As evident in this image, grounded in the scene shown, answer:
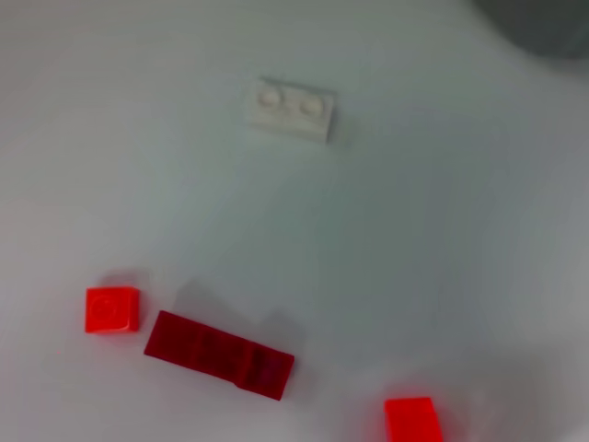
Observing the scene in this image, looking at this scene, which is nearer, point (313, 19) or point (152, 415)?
point (152, 415)

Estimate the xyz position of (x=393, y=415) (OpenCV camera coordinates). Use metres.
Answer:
(0.032, 0.066, 0.193)

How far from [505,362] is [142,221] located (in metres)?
0.144

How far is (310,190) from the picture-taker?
21.6cm

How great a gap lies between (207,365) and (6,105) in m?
0.132

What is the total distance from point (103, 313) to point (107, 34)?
114 millimetres

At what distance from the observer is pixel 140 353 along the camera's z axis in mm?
205

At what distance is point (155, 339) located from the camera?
19.8 centimetres

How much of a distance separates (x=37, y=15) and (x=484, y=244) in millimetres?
203

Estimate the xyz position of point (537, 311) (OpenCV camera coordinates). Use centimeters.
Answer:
(8.7, 3.3, 20.5)

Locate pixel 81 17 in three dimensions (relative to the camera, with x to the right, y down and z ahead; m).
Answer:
(-0.091, -0.085, 0.233)

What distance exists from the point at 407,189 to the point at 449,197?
16 mm

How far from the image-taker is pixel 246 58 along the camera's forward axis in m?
0.227

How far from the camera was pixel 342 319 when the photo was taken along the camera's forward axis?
0.205 meters

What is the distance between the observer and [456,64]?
0.225 meters

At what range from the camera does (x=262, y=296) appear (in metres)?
0.208

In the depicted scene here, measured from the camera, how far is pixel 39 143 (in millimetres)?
222

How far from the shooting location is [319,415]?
199mm

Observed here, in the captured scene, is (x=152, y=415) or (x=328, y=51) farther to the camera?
(x=328, y=51)

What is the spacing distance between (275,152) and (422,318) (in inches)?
3.32
